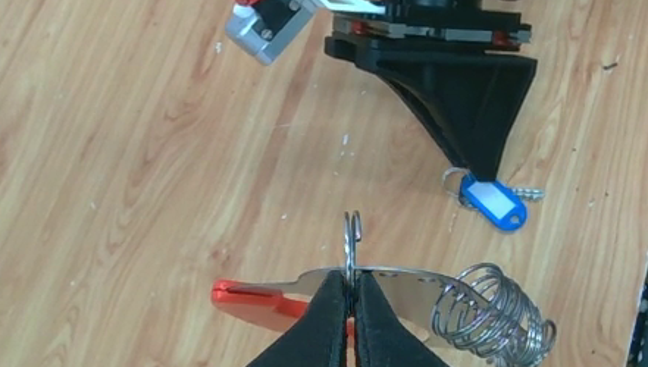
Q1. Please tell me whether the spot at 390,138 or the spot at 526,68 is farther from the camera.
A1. the spot at 390,138

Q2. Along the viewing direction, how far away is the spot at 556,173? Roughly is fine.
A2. roughly 39 centimeters

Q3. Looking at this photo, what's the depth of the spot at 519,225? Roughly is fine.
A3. roughly 38 centimeters

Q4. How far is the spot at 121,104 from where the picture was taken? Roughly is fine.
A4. roughly 55 centimeters

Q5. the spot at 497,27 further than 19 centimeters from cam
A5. yes

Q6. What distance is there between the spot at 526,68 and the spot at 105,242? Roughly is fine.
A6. roughly 34 centimeters

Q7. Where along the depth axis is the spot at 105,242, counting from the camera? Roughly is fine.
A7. roughly 50 centimeters

